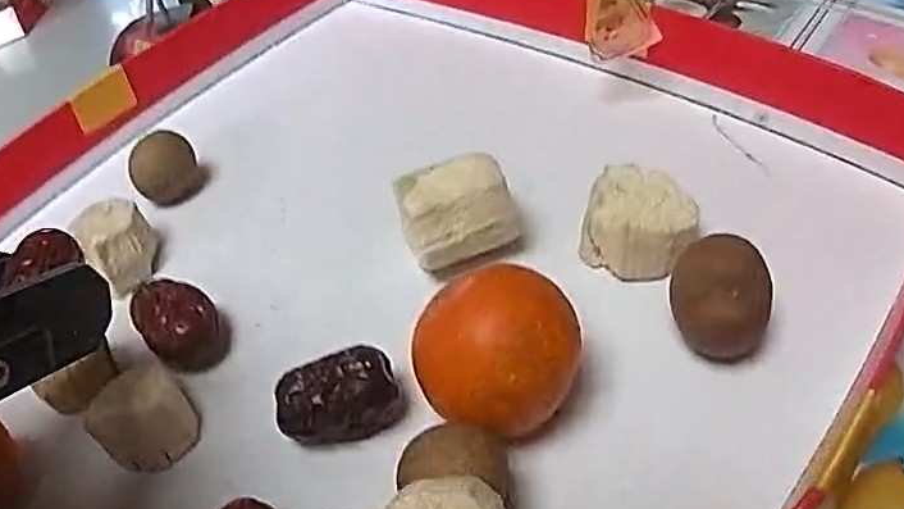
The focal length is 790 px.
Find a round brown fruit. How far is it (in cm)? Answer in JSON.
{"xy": [717, 276], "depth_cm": 15.8}
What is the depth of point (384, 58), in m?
0.284
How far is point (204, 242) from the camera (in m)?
0.223
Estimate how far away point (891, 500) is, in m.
0.146
